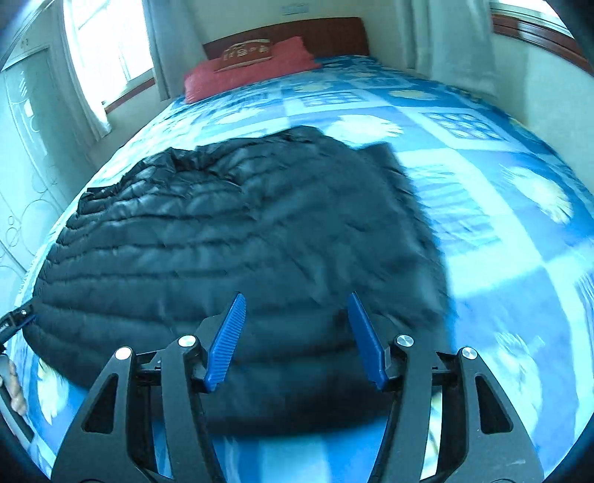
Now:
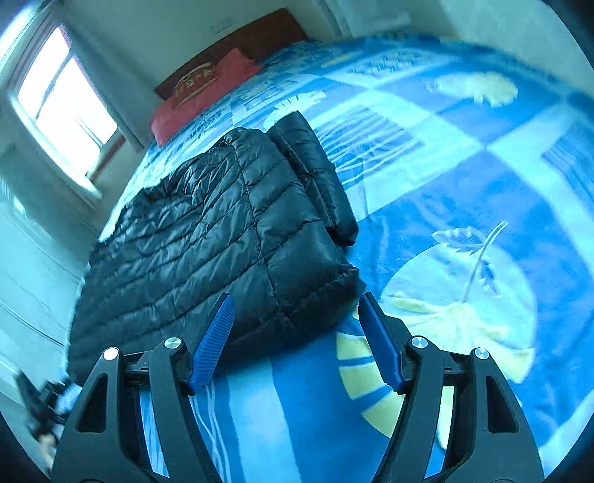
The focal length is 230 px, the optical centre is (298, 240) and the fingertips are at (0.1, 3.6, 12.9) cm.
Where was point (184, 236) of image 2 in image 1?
[228, 242]
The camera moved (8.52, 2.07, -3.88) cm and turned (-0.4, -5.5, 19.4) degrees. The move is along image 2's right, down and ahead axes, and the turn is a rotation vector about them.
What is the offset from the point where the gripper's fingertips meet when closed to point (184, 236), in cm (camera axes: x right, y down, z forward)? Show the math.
In image 1: (228, 242)
Lens distortion: too large to triangulate
Depth ≈ 21.5 cm
Right of the camera ≈ -11.6 cm
Down from the camera ≈ -0.5 cm
Offset = (right, down, depth) − fingertips = (-11.6, -0.5, 21.5) − (0.1, 3.6, 12.9) = (-11.7, -4.1, 8.6) cm
Would the fingertips close on that exact spot? no
